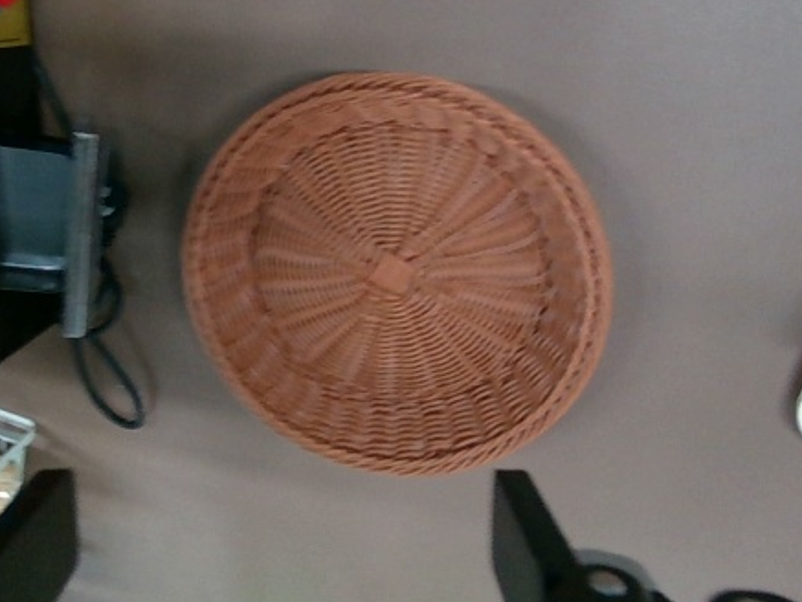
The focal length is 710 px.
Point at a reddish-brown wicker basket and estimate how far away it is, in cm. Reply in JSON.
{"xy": [397, 272], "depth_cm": 51.8}
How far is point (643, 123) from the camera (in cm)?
46.2
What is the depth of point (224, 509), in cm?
65.0
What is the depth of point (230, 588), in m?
0.682
